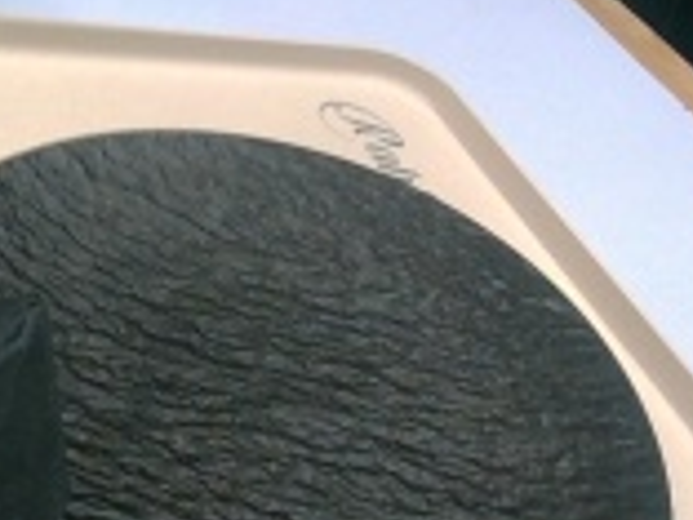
> distance point (37,473) and the plate seen at (286,420)
Answer in centimeters. A rough figure will do. Tell me briefly.
Going straight from point (37,473) to the plate seen at (286,420) covers 17 centimeters.
> Which of point (690,268) and point (202,473) is at the front, depth-wise? Tell me briefly.
Looking at point (690,268) and point (202,473), the camera sits closer to point (202,473).
> How far into the scene is the plate seen at (286,420), counting from the camera? Answer in centimeters. A rough figure will do. Tell me briefly.
The camera sees the plate seen at (286,420) at a depth of 25 centimeters.
> which one closer to camera, point (37,473) or point (370,291)? Tell me briefly.
Comparing how far point (37,473) and point (370,291) are from the camera, the nearer is point (37,473).
> the depth at point (246,397)? Answer in centimeters. A rough figure will do. Tell me briefly.
Point (246,397) sits 25 centimeters from the camera.
